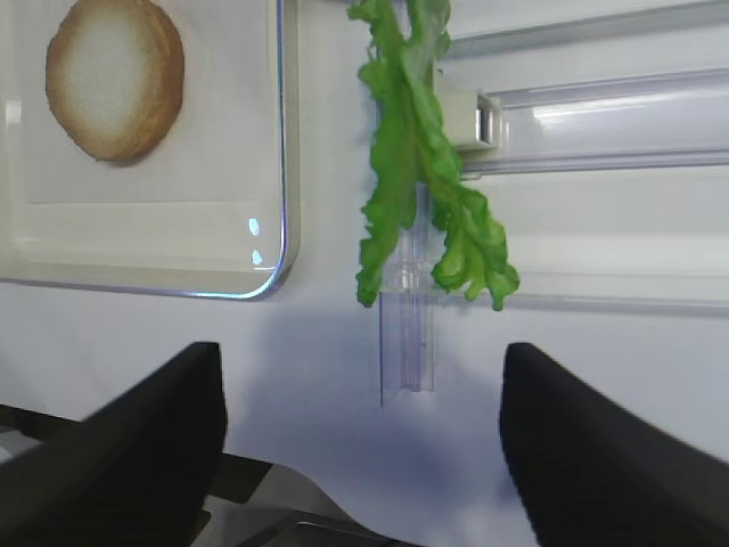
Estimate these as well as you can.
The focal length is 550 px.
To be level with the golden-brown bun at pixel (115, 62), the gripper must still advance 9 in.
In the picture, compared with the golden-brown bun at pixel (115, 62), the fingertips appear lower.
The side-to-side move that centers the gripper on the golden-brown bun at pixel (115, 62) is 5 in left.
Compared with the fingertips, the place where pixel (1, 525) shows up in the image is lower.
